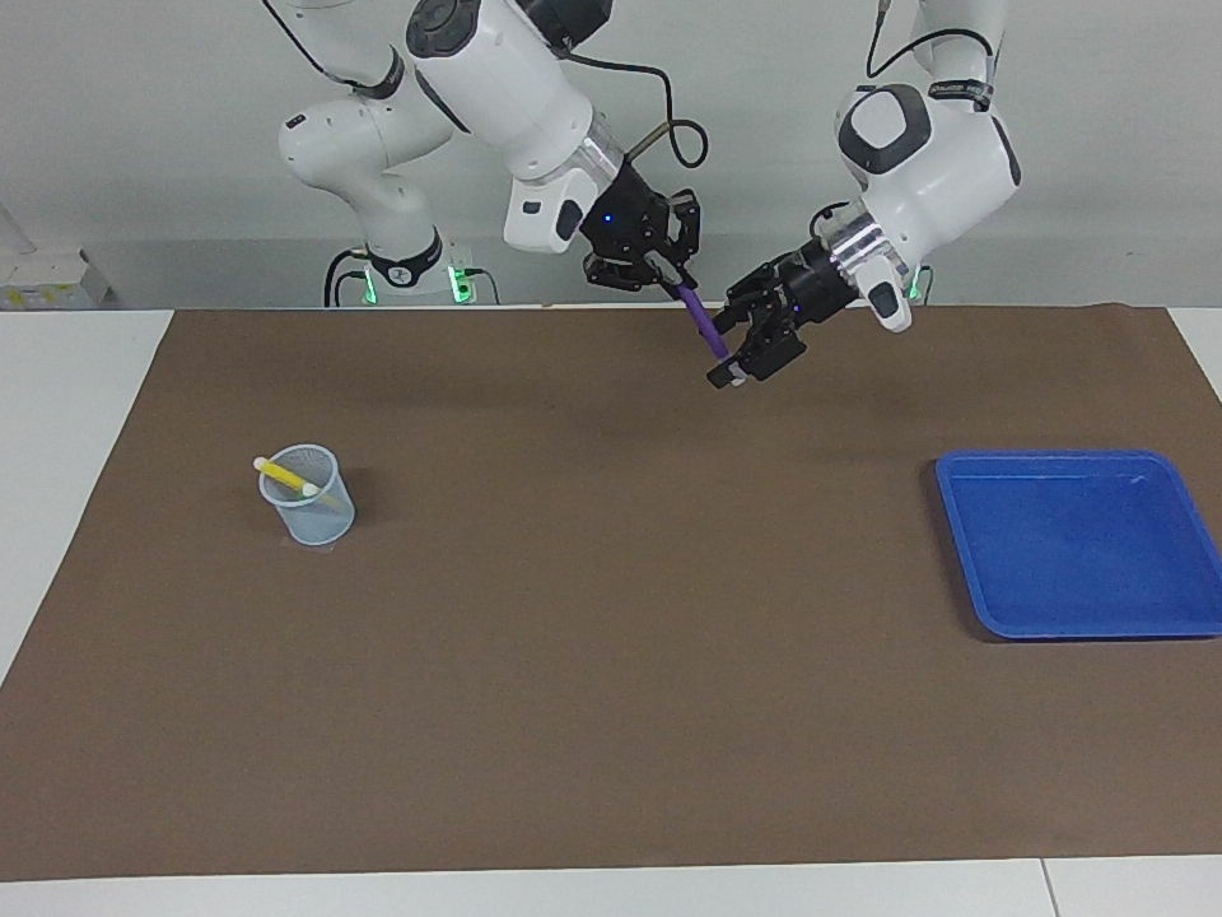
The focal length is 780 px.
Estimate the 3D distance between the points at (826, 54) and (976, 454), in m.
0.953
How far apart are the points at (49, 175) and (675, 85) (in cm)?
136.4
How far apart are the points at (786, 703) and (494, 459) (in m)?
0.496
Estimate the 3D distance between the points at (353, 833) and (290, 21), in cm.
95.2
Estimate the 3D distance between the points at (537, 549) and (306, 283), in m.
1.312
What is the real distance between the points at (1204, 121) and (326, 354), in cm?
188.8
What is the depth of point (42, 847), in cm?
78.5
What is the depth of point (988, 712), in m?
0.879
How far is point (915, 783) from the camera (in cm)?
83.8
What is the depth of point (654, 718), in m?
0.872
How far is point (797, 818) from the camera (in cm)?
81.1
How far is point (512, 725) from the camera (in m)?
0.864
